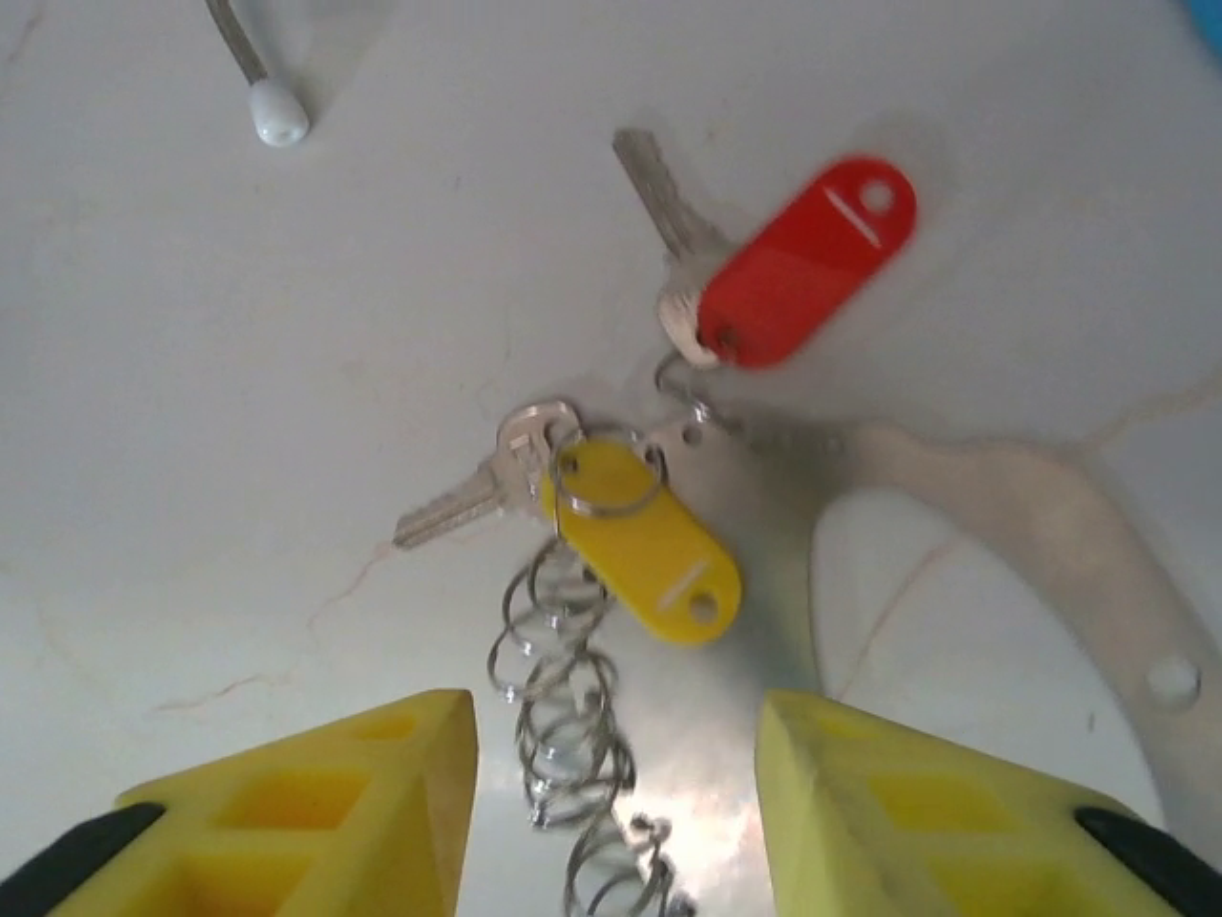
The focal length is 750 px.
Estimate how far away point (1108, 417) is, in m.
0.138
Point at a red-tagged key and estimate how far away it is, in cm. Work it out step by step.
Location: (787, 281)
Endpoints: (714, 352), (900, 172)
Size in the image = √((900 - 714)² + (352 - 172)²) = 259 px
True size ≈ 4.8 cm
Depth = focal length × true size / size in the image = 750 × 4.8 / 259 = 13.9 cm
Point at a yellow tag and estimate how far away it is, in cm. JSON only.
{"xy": [655, 554], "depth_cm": 14.9}
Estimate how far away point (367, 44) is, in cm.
17.0
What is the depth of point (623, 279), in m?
0.159
